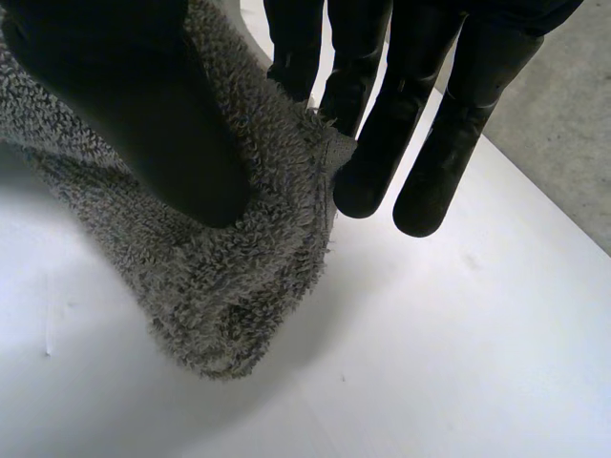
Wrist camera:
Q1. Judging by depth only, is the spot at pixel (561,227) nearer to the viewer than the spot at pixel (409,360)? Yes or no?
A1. no

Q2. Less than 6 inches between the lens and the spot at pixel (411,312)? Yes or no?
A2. no

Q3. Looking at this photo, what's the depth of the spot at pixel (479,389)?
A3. about 12 inches

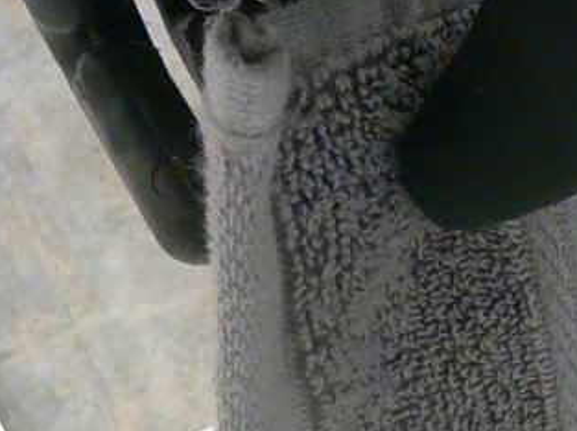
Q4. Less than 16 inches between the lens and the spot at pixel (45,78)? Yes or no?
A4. no

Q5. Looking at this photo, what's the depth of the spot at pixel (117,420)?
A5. about 26 inches

